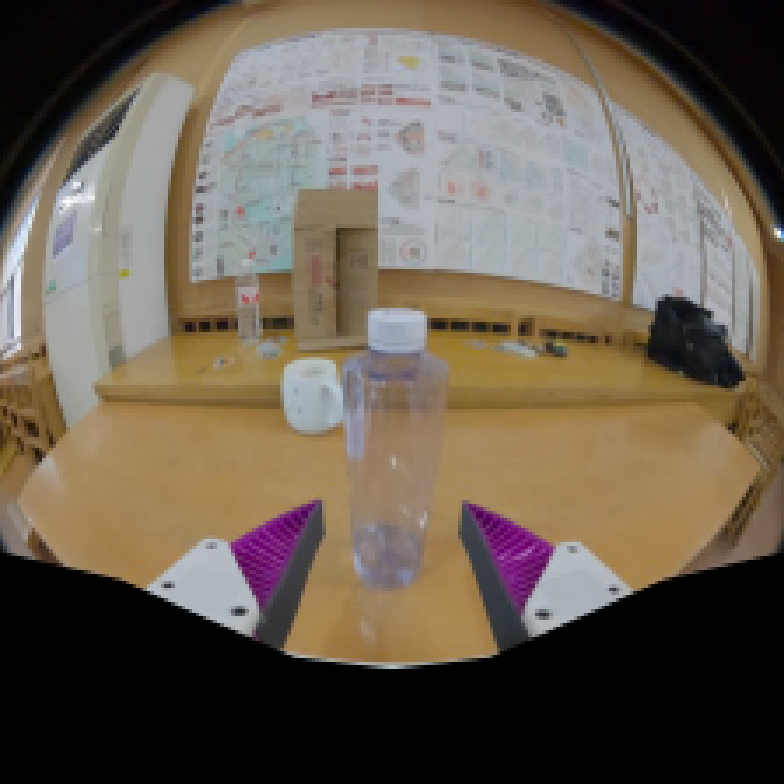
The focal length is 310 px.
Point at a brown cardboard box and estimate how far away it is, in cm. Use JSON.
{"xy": [337, 232], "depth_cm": 71.8}
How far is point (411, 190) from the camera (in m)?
0.814
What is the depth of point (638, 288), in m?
0.957
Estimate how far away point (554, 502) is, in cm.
33.6
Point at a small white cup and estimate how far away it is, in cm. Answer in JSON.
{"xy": [313, 397], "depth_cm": 43.2}
